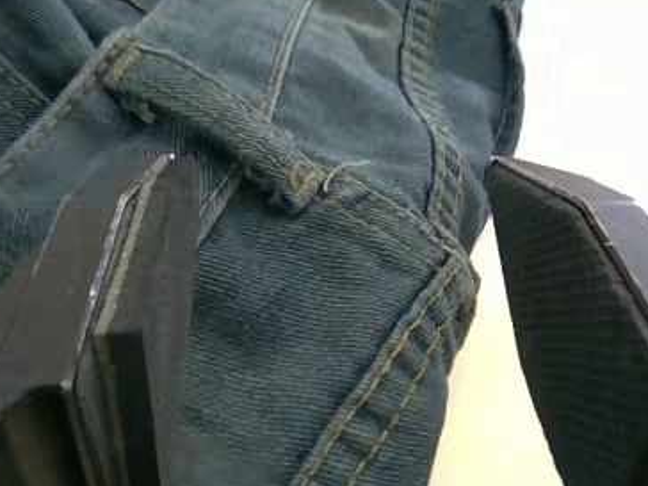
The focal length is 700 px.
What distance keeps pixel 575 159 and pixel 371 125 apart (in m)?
0.120

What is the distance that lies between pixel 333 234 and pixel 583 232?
92mm

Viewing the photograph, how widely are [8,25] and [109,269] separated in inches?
5.51

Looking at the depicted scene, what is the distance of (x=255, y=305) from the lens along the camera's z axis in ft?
0.482

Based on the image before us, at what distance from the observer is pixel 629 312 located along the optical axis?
6.6 cm

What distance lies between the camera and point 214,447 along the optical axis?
5.17 inches

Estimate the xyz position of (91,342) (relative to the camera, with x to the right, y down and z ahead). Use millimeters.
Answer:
(-20, 8, 59)

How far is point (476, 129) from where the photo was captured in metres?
0.236

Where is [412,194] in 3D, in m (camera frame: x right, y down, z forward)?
(0.023, -0.013, 0.186)

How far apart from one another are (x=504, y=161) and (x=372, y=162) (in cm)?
9.4

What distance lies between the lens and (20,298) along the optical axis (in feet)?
0.203

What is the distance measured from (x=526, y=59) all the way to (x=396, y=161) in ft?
0.521

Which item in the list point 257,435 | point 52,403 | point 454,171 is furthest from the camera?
point 454,171

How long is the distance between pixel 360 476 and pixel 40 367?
9.1 cm

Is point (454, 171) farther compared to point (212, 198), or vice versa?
point (454, 171)

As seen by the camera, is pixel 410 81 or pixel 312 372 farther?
pixel 410 81

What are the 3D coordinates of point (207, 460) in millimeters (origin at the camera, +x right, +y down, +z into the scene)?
(-21, 39, 130)

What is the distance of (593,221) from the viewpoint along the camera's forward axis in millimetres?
74

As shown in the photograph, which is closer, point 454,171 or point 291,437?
point 291,437

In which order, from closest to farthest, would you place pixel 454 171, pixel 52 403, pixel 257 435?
pixel 52 403 → pixel 257 435 → pixel 454 171

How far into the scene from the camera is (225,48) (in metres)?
0.199

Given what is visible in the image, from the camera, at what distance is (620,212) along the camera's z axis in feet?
0.245

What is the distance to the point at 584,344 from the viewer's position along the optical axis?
73 millimetres
